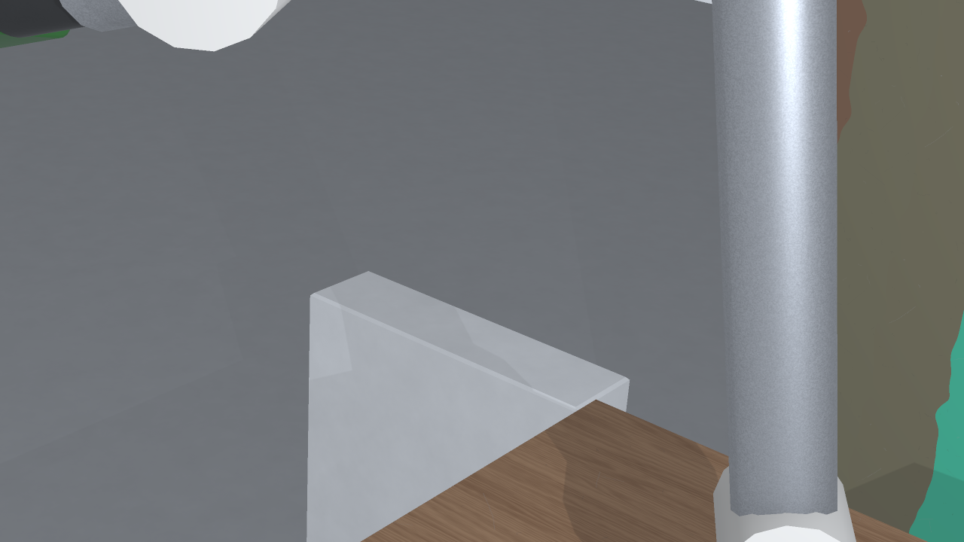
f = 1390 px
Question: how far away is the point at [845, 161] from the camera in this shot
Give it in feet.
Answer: Around 4.1 ft.

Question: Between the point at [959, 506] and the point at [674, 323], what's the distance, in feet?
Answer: Around 5.6 ft.

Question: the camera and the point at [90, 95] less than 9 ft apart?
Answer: Nope.

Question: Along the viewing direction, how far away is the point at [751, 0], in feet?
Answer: Around 2.0 ft.

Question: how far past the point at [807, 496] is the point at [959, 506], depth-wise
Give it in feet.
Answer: Around 1.9 ft.

